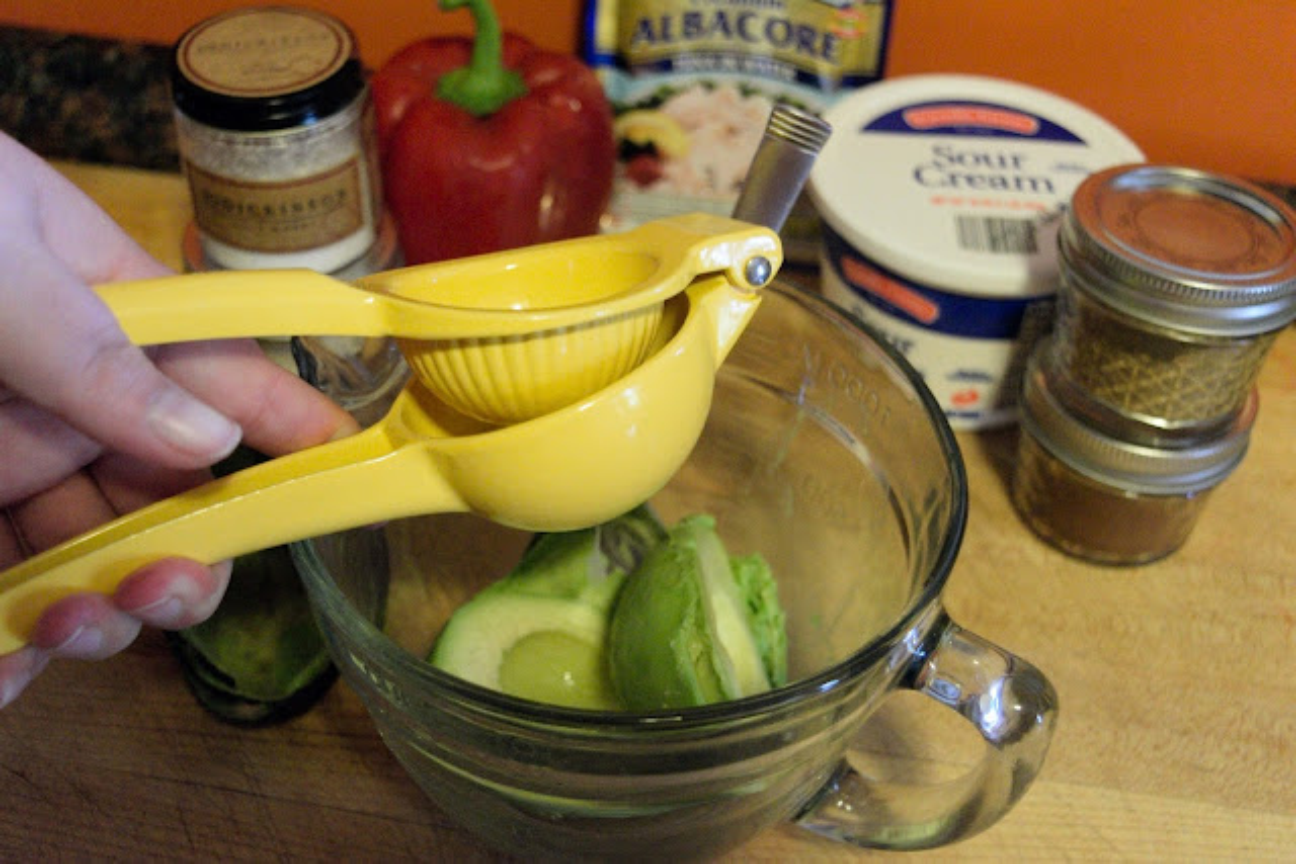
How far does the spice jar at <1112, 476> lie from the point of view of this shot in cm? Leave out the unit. 63.0
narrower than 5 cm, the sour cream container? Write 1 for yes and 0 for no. 0
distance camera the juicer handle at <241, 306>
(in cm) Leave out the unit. 44.1
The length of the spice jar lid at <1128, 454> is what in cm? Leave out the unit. 7.0
